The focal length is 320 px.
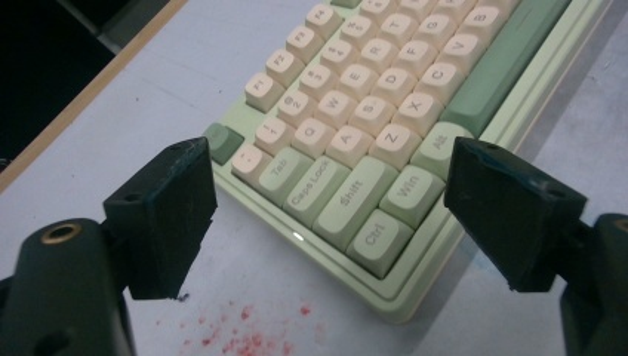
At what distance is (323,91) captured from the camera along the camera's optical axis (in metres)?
0.168

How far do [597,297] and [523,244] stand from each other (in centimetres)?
1.7

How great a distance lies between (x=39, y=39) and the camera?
4.082ft

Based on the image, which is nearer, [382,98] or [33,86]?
[382,98]

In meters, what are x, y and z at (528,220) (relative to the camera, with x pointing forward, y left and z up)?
(0.072, -0.048, -0.009)

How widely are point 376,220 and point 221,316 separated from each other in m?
0.097

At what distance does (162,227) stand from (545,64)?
16.1 cm

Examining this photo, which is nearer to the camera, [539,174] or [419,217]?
[539,174]

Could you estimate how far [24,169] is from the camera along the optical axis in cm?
35.0

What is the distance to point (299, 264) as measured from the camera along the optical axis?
160 millimetres

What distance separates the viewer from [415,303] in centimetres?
12.4

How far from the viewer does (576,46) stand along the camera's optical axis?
144 mm

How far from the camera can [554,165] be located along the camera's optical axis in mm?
136

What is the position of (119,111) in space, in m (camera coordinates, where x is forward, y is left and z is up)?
(0.309, 0.189, 0.064)

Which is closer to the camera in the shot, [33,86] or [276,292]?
[276,292]

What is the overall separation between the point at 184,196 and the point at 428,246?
88 mm

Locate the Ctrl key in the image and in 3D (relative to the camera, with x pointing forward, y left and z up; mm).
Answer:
(378, 238), at (122, -24, -23)

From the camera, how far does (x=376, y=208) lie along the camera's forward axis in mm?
134
